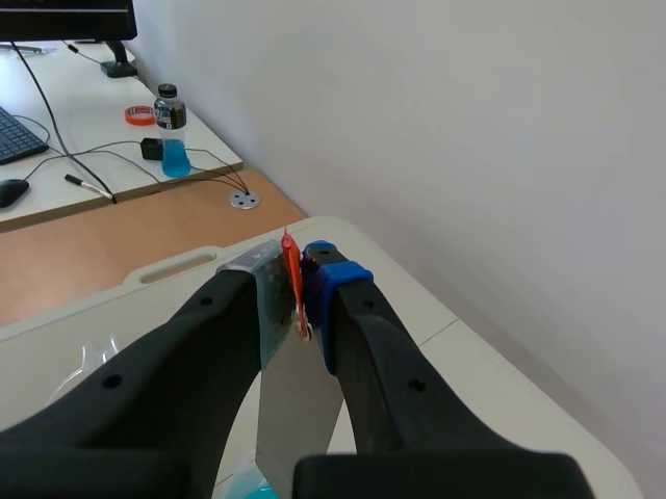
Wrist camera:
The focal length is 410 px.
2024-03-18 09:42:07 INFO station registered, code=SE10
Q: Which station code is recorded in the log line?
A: The recorded station code is SE10.
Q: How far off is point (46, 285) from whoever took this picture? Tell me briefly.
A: Close to 0.733 m.
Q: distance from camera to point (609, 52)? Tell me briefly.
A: 0.429 m or so.
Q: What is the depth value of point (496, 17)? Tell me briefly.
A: It's roughly 0.504 m from the lens.
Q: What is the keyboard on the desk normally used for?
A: It is normally used for typing text and commands into a computer.
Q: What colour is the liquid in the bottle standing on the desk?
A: The liquid in the bottle is blue.
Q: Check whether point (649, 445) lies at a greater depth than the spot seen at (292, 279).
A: yes
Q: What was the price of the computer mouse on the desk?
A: The photo cannot show that.
